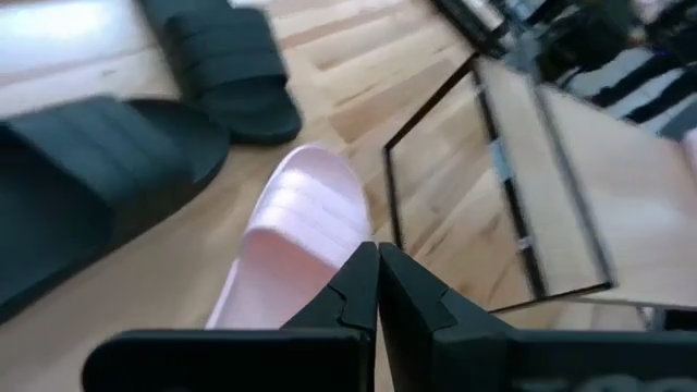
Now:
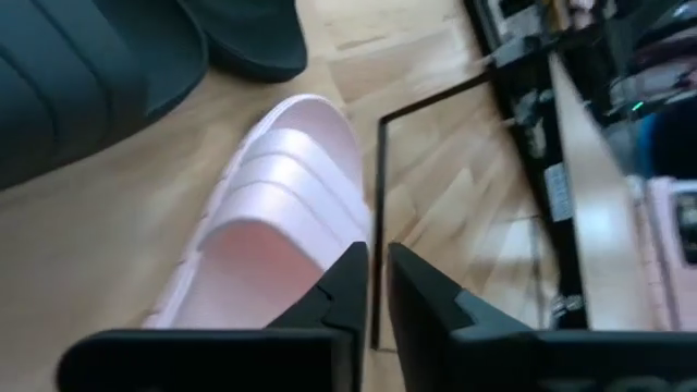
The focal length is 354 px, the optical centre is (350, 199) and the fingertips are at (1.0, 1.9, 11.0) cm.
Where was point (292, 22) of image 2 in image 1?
[286, 100]
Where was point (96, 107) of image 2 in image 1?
[163, 186]
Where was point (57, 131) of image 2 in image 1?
[145, 202]
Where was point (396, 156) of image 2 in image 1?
[406, 173]
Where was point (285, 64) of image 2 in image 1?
[284, 130]
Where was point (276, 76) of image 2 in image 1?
[281, 139]
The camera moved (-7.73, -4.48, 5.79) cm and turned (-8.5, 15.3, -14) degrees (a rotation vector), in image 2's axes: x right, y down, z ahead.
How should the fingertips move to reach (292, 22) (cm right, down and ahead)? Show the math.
Match in image 1: (286, 100)
Lens distortion: small
Without the rotation = (286, 100) rotated by (8.5, -15.3, 14) degrees = (212, 2)
Disparity in x = 212 - 292 = -80 px
Pixels from centre = 212 - 350 = -138 px
Depth = (focal length · move right - pixels from centre · move ahead) / disparity = (354 · (-7.73) - (-138) · 5.79) / (-80) = (-2736.42 - (-799.02)) / (-80) = -1937.4 / (-80) = 24.2 cm
Right of the camera = (x - centre x) · depth / focal length = (292 - 350) · 24.2 / 354 = -4.0 cm
Down from the camera = (y - centre y) · depth / focal length = (22 - 199) · 24.2 / 354 = -12.1 cm
From the fingertips = (right, down, depth) - fingertips = (-4.0, -12.1, 24.2) - (1.0, 1.9, 11.0) = (-5.0, -14.0, 13.2) cm
If I closed now, would that point be between the fingertips? no
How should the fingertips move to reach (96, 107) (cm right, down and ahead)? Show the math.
Match in image 1: (163, 186)
Lens distortion: small
Without the rotation = (163, 186) rotated by (8.5, -15.3, 14) degrees = (29, 55)
Disparity in x = 29 - 96 = -67 px
Pixels from centre = 29 - 350 = -321 px
Depth = (focal length · move right - pixels from centre · move ahead) / disparity = (354 · (-7.73) - (-321) · 5.79) / (-67) = (-2736.42 - (-1858.59)) / (-67) = -877.83 / (-67) = 13.1 cm
Right of the camera ≈ -9.6 cm
Down from the camera ≈ -3.4 cm
From the fingertips = (right, down, depth) - fingertips = (-9.6, -3.4, 13.1) - (1.0, 1.9, 11.0) = (-10.6, -5.3, 2.1) cm
If I closed now, would that point be between the fingertips? no
